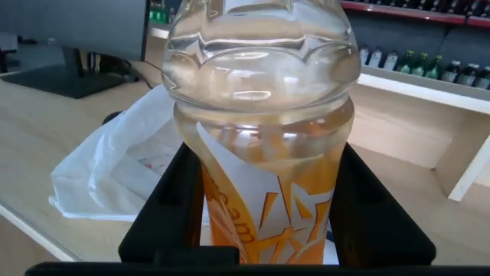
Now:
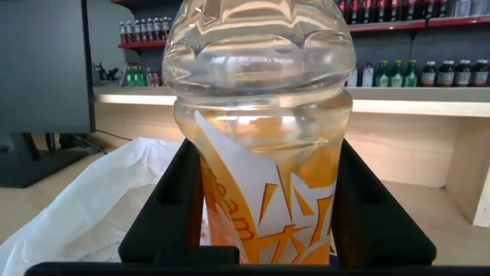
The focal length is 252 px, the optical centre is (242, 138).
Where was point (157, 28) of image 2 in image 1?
out of view
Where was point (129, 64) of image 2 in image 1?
[154, 0]
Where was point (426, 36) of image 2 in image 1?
[460, 33]
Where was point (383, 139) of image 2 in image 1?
[395, 120]
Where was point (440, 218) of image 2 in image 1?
[424, 190]
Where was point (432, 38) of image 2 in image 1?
[465, 37]
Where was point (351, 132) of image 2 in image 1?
[366, 108]
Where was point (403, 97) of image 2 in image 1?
[425, 85]
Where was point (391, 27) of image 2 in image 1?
[428, 18]
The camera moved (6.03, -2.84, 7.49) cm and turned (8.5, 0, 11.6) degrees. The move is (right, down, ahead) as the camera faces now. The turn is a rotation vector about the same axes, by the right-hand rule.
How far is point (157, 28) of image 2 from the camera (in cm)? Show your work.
Match in image 1: out of view, so can't triangulate
Depth by eye ~ 208.2 cm
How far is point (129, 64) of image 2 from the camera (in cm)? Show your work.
Match in image 1: (154, 0)
Lens distortion: small
Without the rotation = (154, 0) rotated by (-8.5, 0, -11.6) degrees = (139, 64)
Parallax in x = 139 - 129 = 10 px
Pixels from centre = 139 - 242 = -103 px
Depth = (focal length * move right - pixels from centre * move ahead) / parallax = (252 * 6.03 - (-103) * 7.49) / 10 = (1519.56 - (-771.47)) / 10 = 2291.03 / 10 = 229.1 cm
